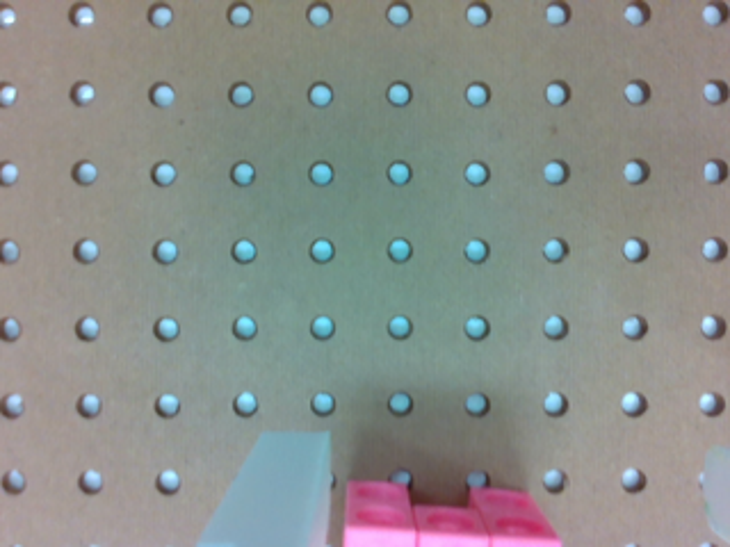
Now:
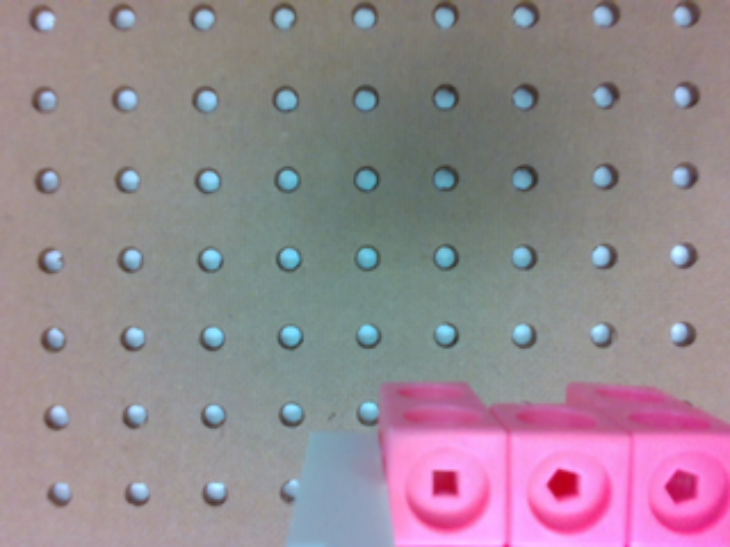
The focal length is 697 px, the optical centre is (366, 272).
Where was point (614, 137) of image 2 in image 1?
[565, 290]
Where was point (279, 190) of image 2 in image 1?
[236, 338]
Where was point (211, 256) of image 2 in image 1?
[168, 402]
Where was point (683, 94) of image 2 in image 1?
[633, 248]
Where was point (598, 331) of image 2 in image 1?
[551, 477]
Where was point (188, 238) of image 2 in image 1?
[145, 385]
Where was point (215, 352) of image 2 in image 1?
[171, 497]
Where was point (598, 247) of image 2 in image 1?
[550, 396]
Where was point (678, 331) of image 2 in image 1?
[629, 479]
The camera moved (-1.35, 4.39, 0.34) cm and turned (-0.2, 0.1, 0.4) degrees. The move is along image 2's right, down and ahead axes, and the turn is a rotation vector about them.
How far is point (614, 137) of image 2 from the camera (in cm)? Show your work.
In image 1: (565, 290)
Lens distortion: small
Corrected for the turn = (565, 290) rotated by (0.2, -0.1, -0.4) degrees = (564, 286)
Disparity in y = 286 − 137 = 149 px
Pixels from centre = 286 − 272 = 14 px
Depth = (focal length × move down − pixels from centre × move ahead) ÷ disparity = (697 × 4.39 − 14 × 0.34) ÷ 149 = (3059.83 − 4.76) ÷ 149 = 3055.07 ÷ 149 = 20.5 cm
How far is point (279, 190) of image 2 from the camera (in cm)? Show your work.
In image 1: (236, 338)
Lens distortion: small
Corrected for the turn = (236, 338) rotated by (0.2, -0.1, -0.4) degrees = (235, 336)
Disparity in y = 336 − 190 = 146 px
Pixels from centre = 336 − 272 = 64 px
Depth = (focal length × move down − pixels from centre × move ahead) ÷ disparity = (697 × 4.39 − 64 × 0.34) ÷ 146 = (3059.83 − 21.76) ÷ 146 = 3038.07 ÷ 146 = 20.8 cm
